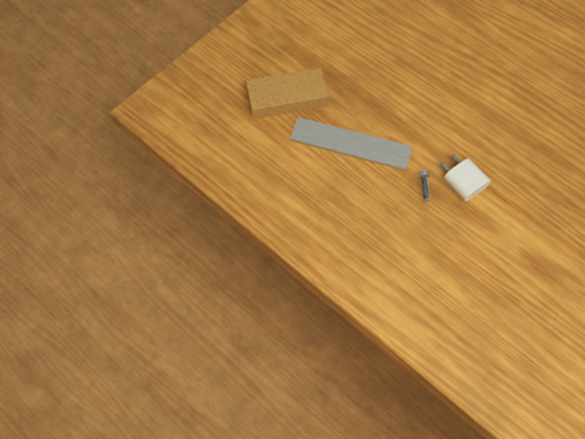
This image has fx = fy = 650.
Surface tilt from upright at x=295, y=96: 89°
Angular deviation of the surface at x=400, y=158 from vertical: 90°
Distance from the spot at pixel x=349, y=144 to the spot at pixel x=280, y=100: 11 cm
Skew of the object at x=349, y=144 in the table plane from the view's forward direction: 72°
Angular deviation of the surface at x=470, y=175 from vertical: 90°
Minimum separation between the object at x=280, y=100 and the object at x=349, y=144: 1 cm
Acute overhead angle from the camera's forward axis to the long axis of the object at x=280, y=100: 79°
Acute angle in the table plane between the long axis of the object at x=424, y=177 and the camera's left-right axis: 90°
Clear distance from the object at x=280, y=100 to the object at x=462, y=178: 17 cm
